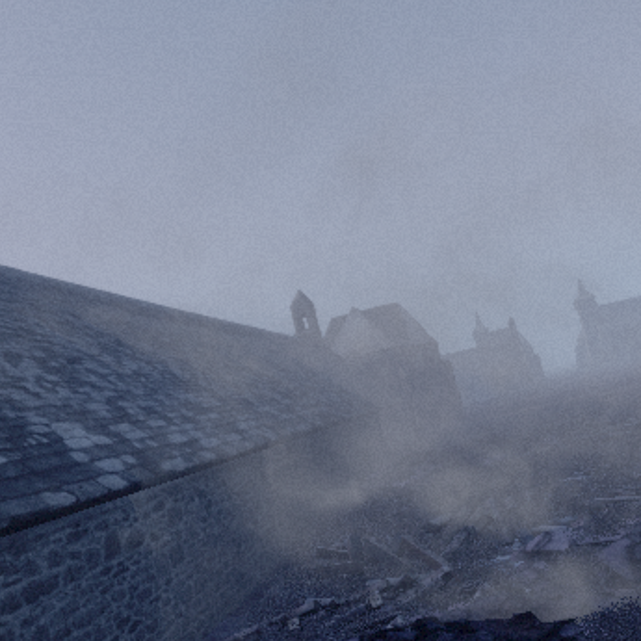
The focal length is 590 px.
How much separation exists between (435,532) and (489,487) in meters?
3.83

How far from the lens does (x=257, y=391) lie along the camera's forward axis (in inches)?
754

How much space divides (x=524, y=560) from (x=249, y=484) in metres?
6.15

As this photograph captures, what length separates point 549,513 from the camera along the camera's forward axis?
463 inches

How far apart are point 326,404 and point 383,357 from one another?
1148 inches

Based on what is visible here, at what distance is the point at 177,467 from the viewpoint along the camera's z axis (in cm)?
997

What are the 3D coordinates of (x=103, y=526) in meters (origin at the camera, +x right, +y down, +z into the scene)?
(-2.94, 2.86, 8.01)

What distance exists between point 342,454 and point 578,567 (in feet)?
47.7

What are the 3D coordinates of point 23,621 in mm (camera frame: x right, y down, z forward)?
(-3221, 3308, 6326)

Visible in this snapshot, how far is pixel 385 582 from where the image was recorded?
8535mm

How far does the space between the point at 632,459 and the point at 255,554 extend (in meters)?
9.95

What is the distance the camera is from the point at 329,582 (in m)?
9.97

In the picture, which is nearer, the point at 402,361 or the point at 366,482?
the point at 366,482

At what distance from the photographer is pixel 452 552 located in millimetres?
10056

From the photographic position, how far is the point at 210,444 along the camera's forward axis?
1195 centimetres

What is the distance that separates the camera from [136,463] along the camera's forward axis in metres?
9.34

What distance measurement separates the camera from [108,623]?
297 inches

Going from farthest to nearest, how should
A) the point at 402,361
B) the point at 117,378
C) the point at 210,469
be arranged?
the point at 402,361 > the point at 117,378 > the point at 210,469

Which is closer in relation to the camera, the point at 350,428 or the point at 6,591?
the point at 6,591

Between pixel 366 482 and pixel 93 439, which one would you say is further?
pixel 366 482

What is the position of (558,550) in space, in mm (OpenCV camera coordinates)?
(3582, 3485, 8328)

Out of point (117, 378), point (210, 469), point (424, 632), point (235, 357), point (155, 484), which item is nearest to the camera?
point (424, 632)

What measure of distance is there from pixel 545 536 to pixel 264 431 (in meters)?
7.52
